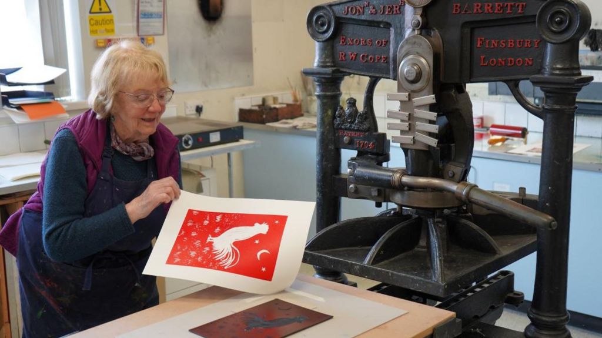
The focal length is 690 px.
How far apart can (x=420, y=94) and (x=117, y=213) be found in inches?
30.1

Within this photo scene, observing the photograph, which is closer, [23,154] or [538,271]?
[538,271]

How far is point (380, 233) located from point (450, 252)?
180mm

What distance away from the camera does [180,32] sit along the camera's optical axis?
13.1 ft

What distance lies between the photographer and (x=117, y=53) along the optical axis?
1700 mm

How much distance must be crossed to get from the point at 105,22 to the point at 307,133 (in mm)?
1290

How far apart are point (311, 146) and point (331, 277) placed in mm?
2447

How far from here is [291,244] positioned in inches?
57.7

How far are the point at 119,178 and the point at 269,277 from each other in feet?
1.79

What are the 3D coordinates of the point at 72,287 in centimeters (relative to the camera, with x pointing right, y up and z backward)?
(-61, -32, -183)

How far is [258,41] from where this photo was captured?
14.8ft

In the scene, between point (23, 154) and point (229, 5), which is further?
point (229, 5)

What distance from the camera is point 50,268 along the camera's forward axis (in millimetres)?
1839

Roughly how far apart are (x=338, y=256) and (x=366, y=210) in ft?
8.11

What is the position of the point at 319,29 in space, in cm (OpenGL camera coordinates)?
(4, 33, -162)

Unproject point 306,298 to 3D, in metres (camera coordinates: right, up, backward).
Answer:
(0.01, -0.27, -1.43)

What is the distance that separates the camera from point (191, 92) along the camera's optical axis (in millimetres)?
4141

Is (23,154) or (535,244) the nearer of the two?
(535,244)

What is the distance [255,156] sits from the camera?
14.6 feet

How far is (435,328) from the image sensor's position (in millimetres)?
1287

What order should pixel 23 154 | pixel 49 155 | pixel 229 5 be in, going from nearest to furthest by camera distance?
pixel 49 155 < pixel 23 154 < pixel 229 5

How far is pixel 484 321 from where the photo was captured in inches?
61.5

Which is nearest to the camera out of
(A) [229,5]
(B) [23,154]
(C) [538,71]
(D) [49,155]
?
(C) [538,71]
